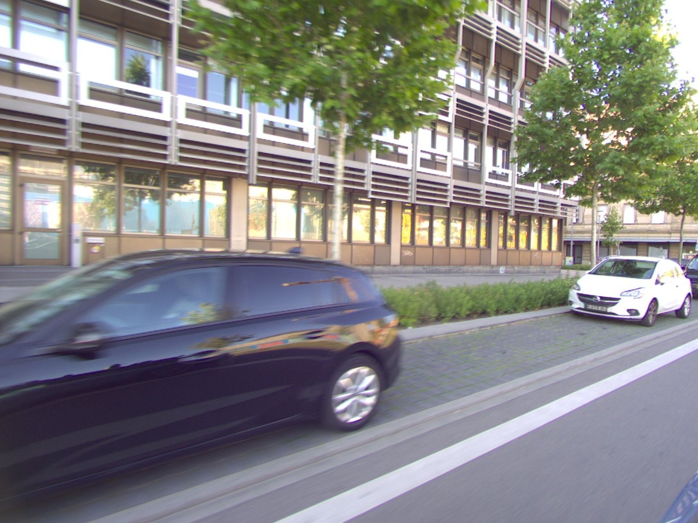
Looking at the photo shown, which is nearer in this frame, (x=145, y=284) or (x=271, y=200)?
(x=145, y=284)

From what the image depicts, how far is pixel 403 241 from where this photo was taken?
22.9 m

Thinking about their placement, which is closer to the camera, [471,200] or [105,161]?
[105,161]

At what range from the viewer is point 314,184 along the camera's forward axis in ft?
56.9

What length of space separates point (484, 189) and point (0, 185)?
1909 centimetres

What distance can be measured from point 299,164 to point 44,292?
14.0 meters

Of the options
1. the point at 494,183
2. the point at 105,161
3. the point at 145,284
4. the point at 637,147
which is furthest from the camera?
the point at 494,183

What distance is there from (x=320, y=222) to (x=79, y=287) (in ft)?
50.2

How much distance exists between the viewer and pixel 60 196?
12690 millimetres

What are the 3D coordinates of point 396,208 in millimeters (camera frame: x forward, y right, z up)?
(19878, 2187, 2339)

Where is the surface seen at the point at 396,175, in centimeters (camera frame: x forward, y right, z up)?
(1982, 219, 381)

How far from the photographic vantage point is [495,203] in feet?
73.7

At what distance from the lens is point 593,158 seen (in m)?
13.7

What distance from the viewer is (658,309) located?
30.7ft

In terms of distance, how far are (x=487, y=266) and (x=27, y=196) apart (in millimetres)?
20461

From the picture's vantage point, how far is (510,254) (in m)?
25.2

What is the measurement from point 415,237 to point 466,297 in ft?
39.4

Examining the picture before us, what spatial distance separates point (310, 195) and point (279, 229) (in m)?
1.98

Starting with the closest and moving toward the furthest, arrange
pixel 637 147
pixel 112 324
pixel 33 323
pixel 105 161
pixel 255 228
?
pixel 33 323 < pixel 112 324 < pixel 637 147 < pixel 105 161 < pixel 255 228

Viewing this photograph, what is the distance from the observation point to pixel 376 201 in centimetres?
1944

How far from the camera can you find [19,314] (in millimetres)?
2650

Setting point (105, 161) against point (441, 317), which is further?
point (105, 161)

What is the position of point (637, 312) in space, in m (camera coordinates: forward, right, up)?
(8.88, 6.01, -1.02)
